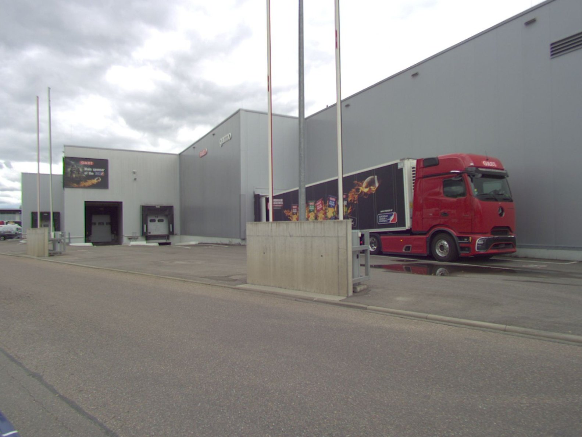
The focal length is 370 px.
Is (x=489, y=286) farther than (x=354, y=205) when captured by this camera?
No

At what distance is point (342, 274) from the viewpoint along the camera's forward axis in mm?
6909

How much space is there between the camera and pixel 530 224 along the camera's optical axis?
14.9m

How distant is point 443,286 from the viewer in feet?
25.7

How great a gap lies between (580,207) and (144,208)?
36.1m

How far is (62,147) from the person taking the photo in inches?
1388

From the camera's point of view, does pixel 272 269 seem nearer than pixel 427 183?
Yes

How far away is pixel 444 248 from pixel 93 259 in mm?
14706

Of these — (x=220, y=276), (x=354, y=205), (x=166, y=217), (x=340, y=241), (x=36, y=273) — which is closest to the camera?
(x=340, y=241)

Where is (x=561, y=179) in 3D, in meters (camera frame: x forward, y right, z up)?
(14.01, 9.91, 1.37)

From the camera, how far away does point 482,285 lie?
8.18m

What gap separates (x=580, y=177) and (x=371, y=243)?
10.5 meters

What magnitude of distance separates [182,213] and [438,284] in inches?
1367

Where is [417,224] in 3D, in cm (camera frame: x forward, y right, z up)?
(1464, 494, -23)

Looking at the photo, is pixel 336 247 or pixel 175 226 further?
pixel 175 226

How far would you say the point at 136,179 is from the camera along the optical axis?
38887 mm

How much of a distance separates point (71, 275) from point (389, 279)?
9.42 m

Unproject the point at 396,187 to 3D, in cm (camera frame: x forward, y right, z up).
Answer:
(1550, 436, 124)

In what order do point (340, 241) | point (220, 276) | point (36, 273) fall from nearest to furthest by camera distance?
point (340, 241), point (220, 276), point (36, 273)

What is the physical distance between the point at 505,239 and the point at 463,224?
60.1 inches

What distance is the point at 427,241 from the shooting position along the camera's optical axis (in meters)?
14.2

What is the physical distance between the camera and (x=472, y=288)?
7681 mm

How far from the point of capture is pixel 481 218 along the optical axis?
12664 millimetres
